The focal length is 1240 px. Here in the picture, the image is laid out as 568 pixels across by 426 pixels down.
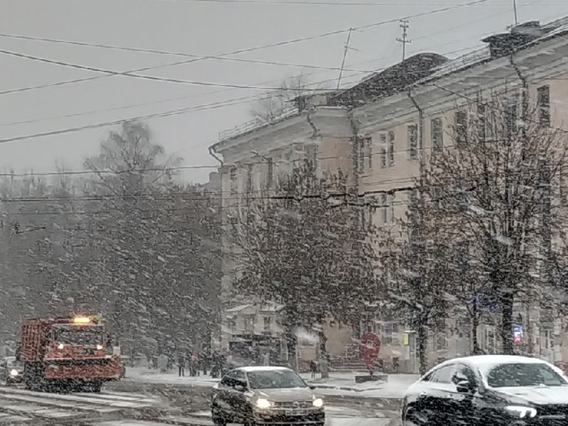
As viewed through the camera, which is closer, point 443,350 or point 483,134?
point 483,134

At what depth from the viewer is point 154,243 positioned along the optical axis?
241 ft

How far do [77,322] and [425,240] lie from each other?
1600 cm

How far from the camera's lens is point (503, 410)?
17538 millimetres

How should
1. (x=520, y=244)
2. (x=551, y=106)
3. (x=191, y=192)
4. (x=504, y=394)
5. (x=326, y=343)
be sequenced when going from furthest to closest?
(x=191, y=192) → (x=326, y=343) → (x=551, y=106) → (x=520, y=244) → (x=504, y=394)

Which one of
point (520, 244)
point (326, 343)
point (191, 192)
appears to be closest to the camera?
point (520, 244)

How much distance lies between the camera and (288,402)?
25.1 meters

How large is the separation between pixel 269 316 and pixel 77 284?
13428mm

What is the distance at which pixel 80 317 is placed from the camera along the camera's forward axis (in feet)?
179

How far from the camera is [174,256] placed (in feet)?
242

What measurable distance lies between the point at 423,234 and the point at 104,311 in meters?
33.2

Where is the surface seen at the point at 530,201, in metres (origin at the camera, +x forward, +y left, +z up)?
(42.14, -8.24, 0.38)

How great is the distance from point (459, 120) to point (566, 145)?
16.2 ft

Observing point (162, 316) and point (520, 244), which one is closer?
point (520, 244)

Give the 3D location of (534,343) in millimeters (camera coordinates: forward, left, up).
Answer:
(52457, -10429, -5476)

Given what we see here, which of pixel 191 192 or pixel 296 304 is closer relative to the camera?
pixel 296 304

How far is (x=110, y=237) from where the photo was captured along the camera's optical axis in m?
75.8

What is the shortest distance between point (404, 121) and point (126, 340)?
24069mm

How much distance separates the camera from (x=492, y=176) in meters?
42.6

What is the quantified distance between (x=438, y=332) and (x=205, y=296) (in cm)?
2480

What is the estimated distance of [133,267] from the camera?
73614mm

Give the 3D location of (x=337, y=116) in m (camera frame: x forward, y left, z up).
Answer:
(71.04, -3.04, 5.51)

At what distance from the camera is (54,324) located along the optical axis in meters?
53.9
